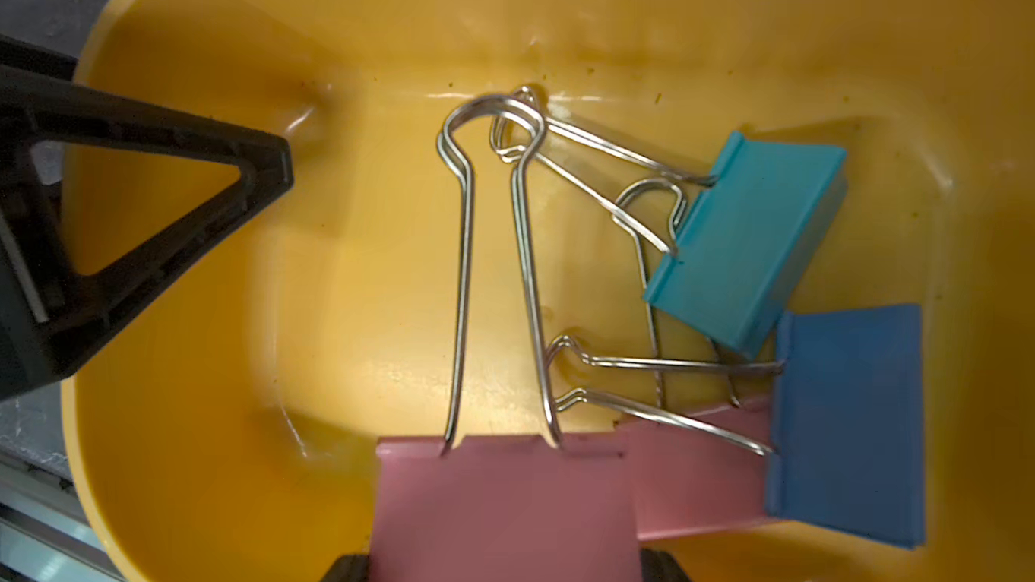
To fit around the blue clip seen at x=748, y=238, the fingers should spread 3.4 cm.
